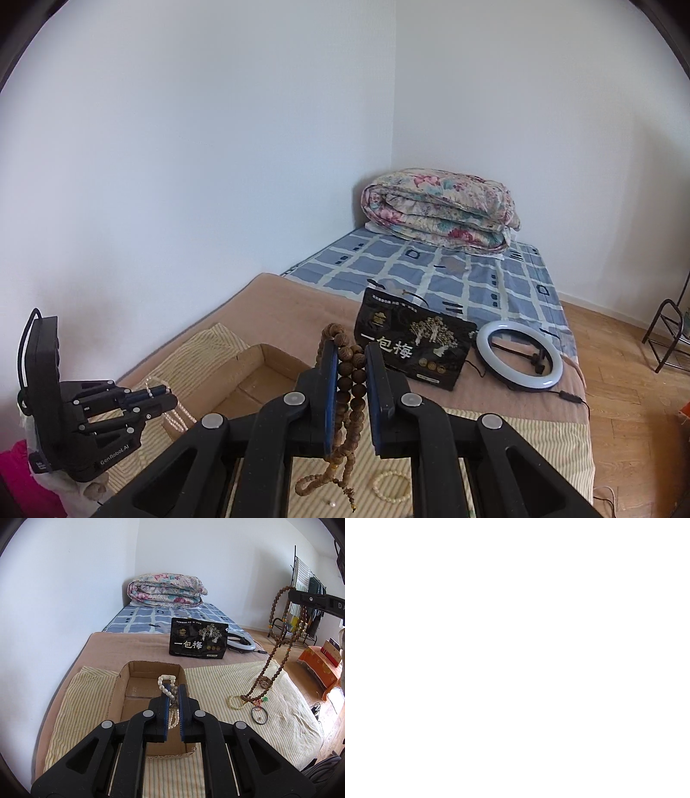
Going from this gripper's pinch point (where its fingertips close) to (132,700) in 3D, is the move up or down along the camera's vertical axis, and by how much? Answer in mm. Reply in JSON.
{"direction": "down", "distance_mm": 90}

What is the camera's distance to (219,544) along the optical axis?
119.7 centimetres

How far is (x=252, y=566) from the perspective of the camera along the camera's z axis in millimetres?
1356

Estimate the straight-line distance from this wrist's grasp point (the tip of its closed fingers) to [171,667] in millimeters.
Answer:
261

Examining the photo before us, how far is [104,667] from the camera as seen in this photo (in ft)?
1.403

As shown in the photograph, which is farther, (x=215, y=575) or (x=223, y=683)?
(x=215, y=575)

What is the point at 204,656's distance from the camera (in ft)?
1.755

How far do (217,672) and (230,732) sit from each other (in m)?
0.426

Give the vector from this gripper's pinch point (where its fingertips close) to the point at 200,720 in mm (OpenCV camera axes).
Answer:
(17, 5, -59)

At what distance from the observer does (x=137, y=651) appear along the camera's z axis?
53.7 centimetres

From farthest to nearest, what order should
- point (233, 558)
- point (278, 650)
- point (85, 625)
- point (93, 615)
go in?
1. point (278, 650)
2. point (233, 558)
3. point (93, 615)
4. point (85, 625)

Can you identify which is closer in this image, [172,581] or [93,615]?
[93,615]

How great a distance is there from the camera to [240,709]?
1.101ft

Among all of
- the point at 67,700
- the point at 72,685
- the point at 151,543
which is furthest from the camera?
the point at 151,543

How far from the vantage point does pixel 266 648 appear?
4.750 feet

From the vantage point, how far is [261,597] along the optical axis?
162.5 centimetres

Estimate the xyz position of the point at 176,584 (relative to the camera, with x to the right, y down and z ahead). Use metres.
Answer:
(0.038, -0.611, 1.066)

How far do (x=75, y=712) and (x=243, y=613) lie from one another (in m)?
2.196

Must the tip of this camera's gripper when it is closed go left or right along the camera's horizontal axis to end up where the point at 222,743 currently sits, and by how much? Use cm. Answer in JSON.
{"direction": "right", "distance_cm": 2.5}

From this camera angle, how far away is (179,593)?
1138 millimetres

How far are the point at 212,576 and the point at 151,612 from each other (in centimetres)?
106.9

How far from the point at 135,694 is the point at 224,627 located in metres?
0.413

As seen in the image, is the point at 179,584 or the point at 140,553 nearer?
the point at 179,584

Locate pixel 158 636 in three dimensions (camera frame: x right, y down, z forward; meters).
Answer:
(-0.071, -0.087, 0.654)

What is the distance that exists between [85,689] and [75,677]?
7.4cm

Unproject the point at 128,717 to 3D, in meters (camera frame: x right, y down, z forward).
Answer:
(-0.107, 0.156, 0.288)

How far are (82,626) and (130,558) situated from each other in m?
1.040
